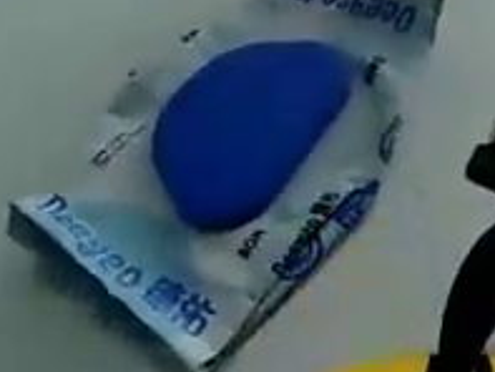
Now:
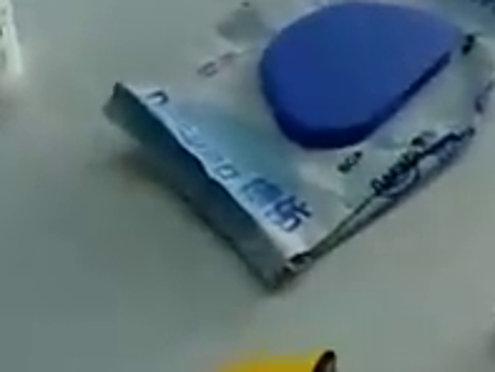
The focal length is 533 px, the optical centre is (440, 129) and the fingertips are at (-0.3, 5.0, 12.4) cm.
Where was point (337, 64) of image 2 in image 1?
[230, 128]
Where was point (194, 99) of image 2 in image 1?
[90, 197]
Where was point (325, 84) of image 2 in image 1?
[219, 155]
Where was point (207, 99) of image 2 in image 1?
[103, 194]
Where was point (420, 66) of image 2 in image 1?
[318, 113]
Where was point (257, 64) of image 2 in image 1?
[150, 142]
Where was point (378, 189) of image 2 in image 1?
[280, 273]
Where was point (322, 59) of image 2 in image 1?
[215, 125]
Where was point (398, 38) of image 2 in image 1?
[292, 84]
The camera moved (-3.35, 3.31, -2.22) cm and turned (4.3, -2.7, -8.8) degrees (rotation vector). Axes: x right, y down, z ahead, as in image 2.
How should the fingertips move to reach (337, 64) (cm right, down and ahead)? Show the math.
Match in image 1: (230, 128)
Lens distortion: too large to triangulate
Depth by eye ≈ 24.2 cm
Right of the camera = (x − centre x) × depth ÷ focal length = (337 − 440) × 24.2 ÷ 533 = -4.7 cm
Down from the camera = (y − centre y) × depth ÷ focal length = (64 − 129) × 24.2 ÷ 533 = -3.0 cm
Offset = (right, down, depth) − fingertips = (-4.7, -3.0, 24.2) − (-0.3, 5.0, 12.4) = (-4.4, -8.0, 11.8) cm
Between the fingers? no
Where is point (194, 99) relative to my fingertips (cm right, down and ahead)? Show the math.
Match in image 1: (90, 197)
Lens distortion: significant, but it mostly cancels in the depth
Corrected for the turn = (90, 197) rotated by (-4.3, 2.7, 8.8) degrees = (113, 184)
Disparity in y = 184 − 99 = 85 px
Pixels from centre = 184 − 129 = 55 px
Depth = (focal length × move down − pixels from centre × move ahead) ÷ disparity = (533 × 3.31 − 55 × (-2.22)) ÷ 85 = (1764.23 − (-122.1)) ÷ 85 = 1886.33 ÷ 85 = 22.2 cm
Right of the camera ≈ -11.0 cm
Down from the camera ≈ -1.4 cm
Offset = (right, down, depth) − fingertips = (-11.0, -1.4, 22.2) − (-0.3, 5.0, 12.4) = (-10.7, -6.4, 9.8) cm
Between the fingers? no
